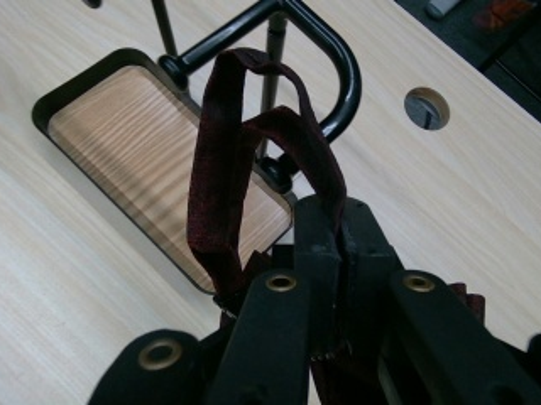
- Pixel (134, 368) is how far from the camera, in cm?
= 5.6
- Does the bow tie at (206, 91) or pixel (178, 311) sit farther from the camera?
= not found
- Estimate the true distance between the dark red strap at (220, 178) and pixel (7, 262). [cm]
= 24.6
